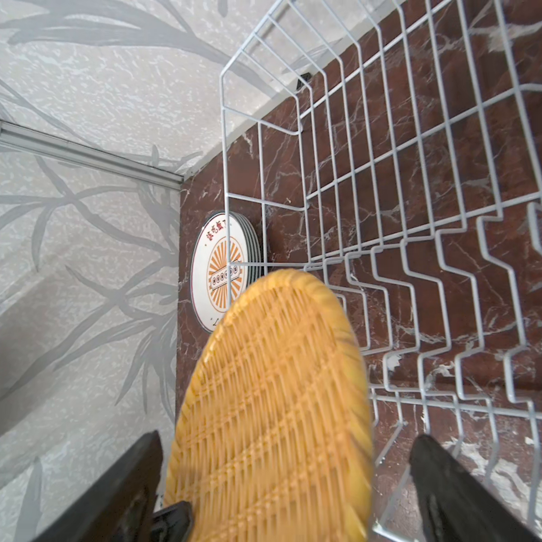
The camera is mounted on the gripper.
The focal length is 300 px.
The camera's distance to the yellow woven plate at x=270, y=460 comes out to 14 cm.
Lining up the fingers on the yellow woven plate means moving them 1 cm left and 5 cm down.
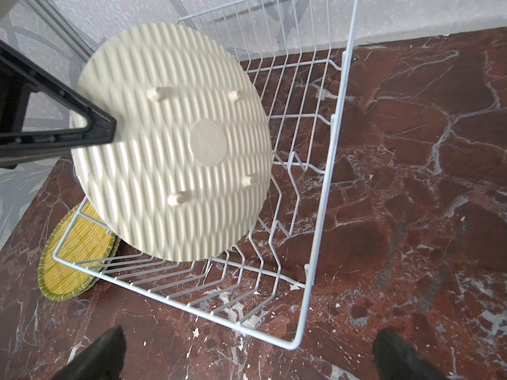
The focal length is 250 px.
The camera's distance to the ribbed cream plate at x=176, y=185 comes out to 19 cm.
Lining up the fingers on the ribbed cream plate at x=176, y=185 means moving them 5 cm left and 1 cm up.
